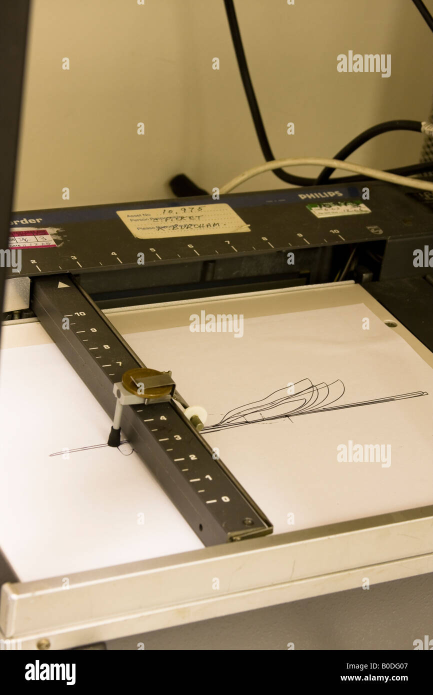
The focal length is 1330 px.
**Question:** The green calibration sticker seen at (338, 208) length (mm)?
**Answer:** 35mm.

**Question:** For my lab report, what is the width of the black metal ruler bar seen at (149, 421) (mm)?
**Answer:** 39mm.

**Question:** ok so the pink calibration sticker seen at (30, 238) and the black metal ruler bar seen at (149, 421), which one is further away from the camera in this shot
**Answer:** The pink calibration sticker.

**Question:** Can you measure the pink calibration sticker seen at (30, 238) to the black metal ruler bar seen at (149, 421) (mm)?
**Answer:** 157mm.

